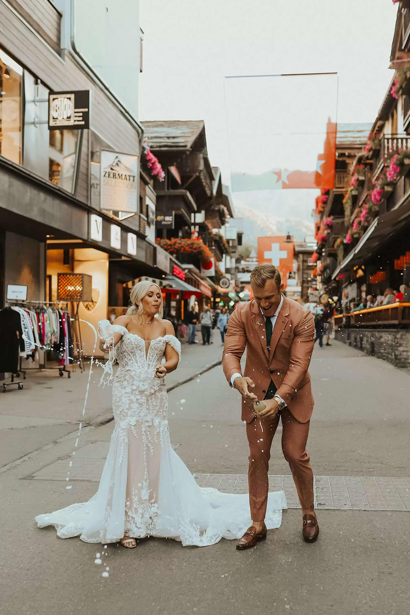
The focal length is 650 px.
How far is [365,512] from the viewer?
503cm

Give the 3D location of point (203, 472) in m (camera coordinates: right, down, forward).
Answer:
(-0.01, 1.67, 6.52)

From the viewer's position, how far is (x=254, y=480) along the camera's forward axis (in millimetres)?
4462

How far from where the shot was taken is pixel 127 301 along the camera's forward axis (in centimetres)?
2555

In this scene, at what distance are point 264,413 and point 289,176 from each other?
7016mm

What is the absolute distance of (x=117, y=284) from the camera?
24.5m

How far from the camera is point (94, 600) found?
11.2ft

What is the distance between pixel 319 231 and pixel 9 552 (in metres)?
63.4

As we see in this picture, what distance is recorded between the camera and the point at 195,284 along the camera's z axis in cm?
5021

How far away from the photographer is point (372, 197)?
28.9 m

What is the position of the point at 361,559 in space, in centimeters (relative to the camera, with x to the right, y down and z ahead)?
(97, 156, 398)

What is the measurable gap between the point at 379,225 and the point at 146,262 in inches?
352

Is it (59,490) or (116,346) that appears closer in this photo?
(116,346)

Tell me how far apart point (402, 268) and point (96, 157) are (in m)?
13.8

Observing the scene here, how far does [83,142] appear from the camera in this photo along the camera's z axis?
19.3 metres

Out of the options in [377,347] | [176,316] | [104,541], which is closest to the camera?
[104,541]

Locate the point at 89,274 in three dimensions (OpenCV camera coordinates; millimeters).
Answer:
(-3789, -1072, 21158)

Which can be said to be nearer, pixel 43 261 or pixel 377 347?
pixel 43 261

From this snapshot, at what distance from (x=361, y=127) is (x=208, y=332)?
28668 millimetres

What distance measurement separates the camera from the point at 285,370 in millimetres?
4414

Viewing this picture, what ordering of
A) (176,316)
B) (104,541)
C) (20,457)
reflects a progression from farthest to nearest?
(176,316) → (20,457) → (104,541)

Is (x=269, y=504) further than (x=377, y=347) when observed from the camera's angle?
No

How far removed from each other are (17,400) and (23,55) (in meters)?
8.19
